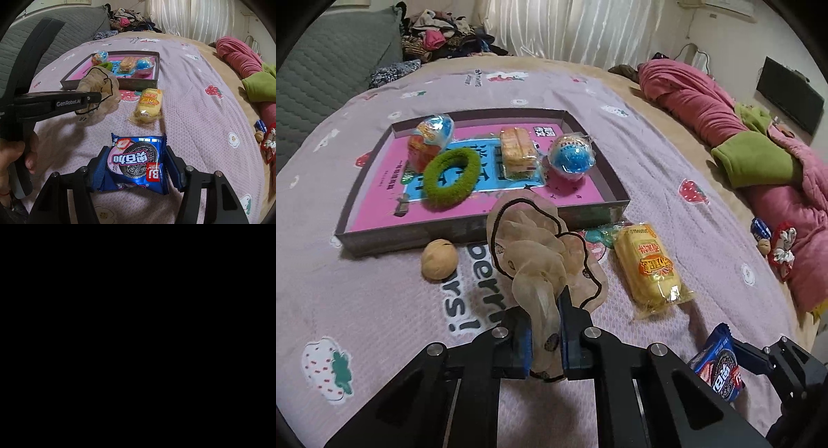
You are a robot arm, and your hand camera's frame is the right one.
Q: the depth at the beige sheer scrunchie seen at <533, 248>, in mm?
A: 104
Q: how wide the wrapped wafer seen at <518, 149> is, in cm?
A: 4.1
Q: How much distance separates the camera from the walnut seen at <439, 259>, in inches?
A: 6.0
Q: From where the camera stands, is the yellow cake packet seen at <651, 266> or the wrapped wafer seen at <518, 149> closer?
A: yellow cake packet
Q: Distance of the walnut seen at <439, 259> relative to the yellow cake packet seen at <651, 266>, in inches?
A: 6.7
